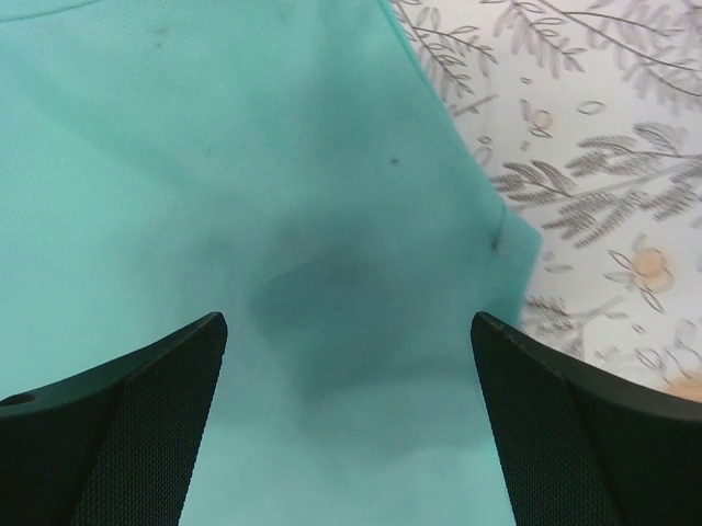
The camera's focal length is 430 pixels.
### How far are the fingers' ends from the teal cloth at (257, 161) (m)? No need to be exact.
0.07 m.

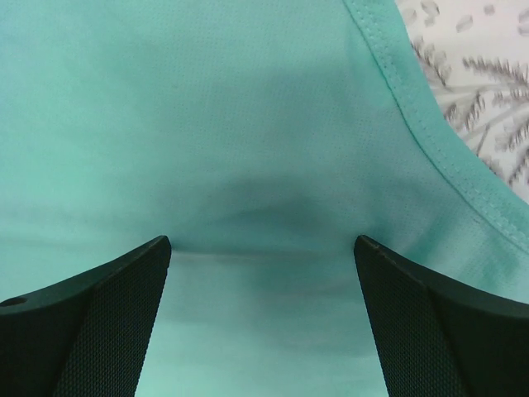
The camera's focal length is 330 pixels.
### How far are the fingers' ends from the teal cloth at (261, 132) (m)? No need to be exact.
0.05 m.

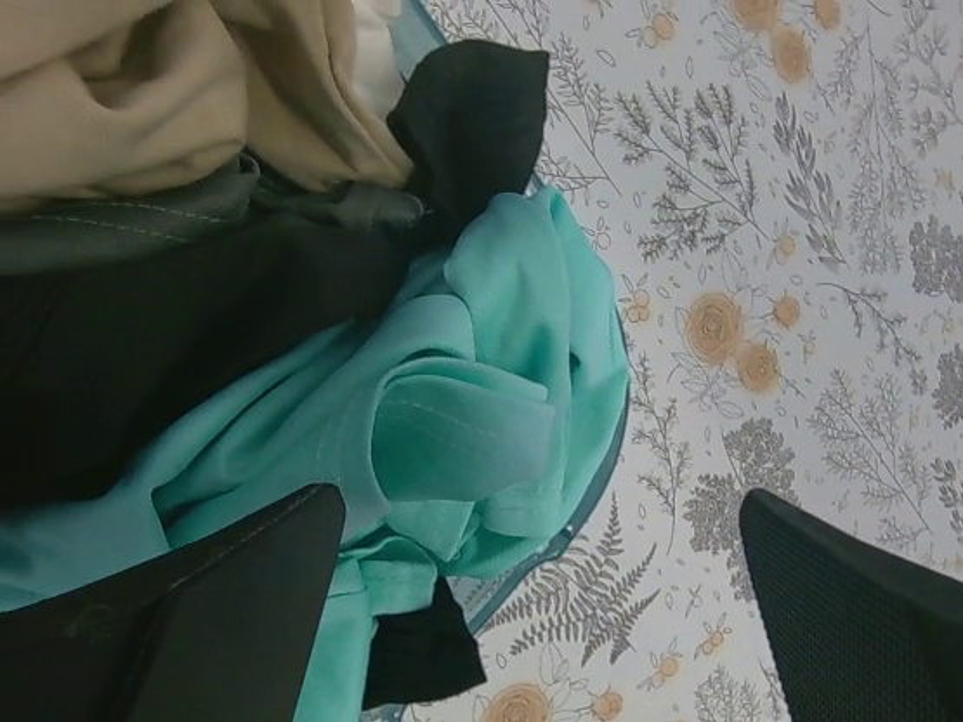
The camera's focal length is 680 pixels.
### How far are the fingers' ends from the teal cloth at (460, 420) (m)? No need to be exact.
0.03 m.

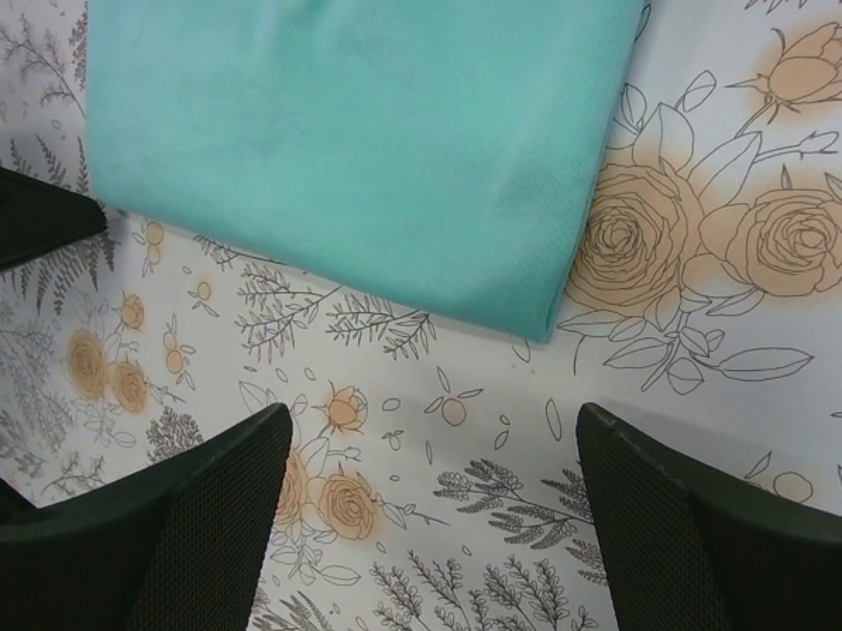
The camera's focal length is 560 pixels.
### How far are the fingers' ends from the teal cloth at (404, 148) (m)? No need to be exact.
0.09 m.

